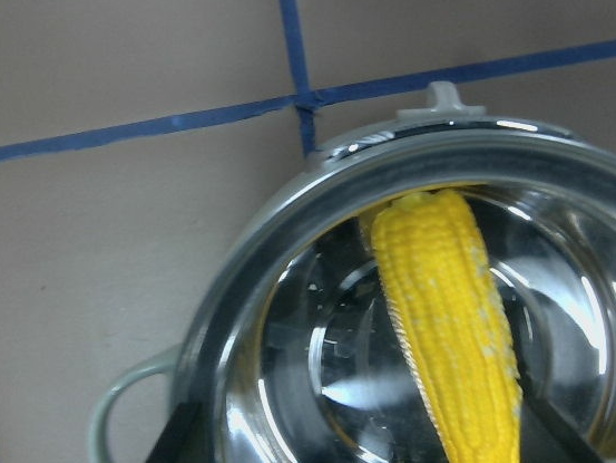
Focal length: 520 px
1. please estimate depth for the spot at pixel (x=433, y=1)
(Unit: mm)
309 millimetres
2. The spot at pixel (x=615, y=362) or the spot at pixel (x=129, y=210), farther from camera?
the spot at pixel (x=129, y=210)
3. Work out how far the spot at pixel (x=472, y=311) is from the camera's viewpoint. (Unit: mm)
236 millimetres
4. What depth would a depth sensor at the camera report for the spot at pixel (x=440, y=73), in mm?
314 millimetres
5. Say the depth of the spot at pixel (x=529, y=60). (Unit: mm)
312 millimetres
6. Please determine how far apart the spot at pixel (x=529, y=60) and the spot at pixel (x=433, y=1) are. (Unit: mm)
69 millimetres
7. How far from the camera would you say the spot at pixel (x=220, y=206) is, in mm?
330 millimetres
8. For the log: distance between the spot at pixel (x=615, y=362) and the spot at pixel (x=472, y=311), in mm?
105 millimetres
